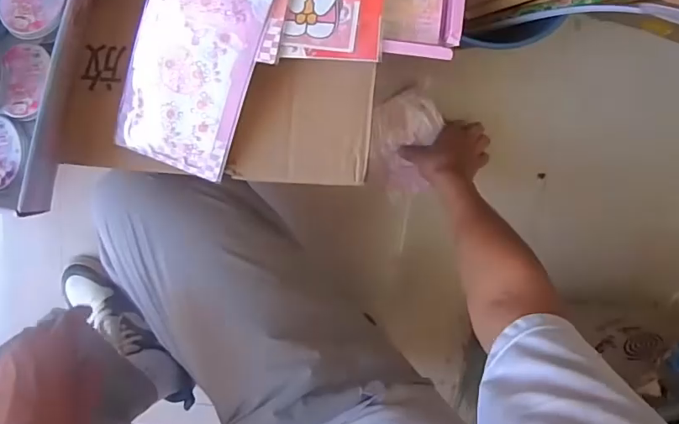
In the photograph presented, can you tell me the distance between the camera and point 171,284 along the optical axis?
1.635 ft

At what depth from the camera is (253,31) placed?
38.9cm

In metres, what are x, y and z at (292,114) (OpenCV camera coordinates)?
(-0.042, -0.086, 0.455)

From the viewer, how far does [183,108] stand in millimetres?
416

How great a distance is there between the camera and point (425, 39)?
1.399ft

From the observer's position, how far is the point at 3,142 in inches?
15.09

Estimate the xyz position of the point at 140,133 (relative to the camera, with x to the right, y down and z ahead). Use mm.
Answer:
(-175, -64, 426)

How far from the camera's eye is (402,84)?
751 millimetres

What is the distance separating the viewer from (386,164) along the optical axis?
0.803 m

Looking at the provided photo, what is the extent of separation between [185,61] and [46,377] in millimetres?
278

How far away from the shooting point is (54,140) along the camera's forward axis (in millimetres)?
394

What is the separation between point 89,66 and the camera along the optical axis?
42.4 cm

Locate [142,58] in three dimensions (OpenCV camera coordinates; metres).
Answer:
(-0.171, -0.126, 0.407)
